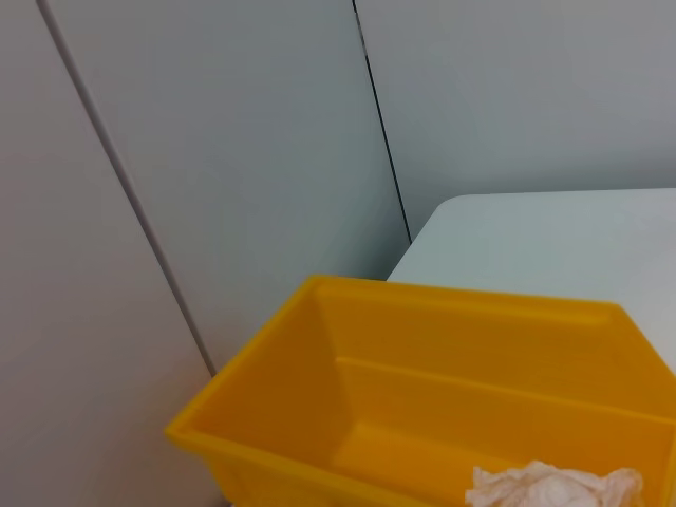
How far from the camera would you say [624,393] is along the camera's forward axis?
1.054 ft

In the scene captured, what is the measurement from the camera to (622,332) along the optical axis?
30.5 cm

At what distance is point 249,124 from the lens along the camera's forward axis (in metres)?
0.476

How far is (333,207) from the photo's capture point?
614mm

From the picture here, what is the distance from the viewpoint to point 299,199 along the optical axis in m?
0.547

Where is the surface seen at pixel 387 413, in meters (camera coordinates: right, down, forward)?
(0.037, 0.104, 0.425)

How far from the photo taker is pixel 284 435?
1.258ft

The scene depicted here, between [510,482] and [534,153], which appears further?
[534,153]

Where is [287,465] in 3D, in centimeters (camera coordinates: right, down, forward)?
(-1.8, 9.0, 27.8)

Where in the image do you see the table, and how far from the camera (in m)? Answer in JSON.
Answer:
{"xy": [550, 243], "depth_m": 0.581}

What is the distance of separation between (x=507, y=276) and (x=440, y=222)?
0.426ft

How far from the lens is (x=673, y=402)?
0.311m

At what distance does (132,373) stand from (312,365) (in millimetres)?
107

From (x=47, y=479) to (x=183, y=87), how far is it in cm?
23.8

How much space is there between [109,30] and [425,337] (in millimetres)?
245

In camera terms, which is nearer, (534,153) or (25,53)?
(25,53)

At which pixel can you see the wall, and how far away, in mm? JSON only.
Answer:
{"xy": [508, 94], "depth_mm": 669}

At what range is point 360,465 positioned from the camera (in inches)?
16.48

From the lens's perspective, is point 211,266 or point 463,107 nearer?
point 211,266
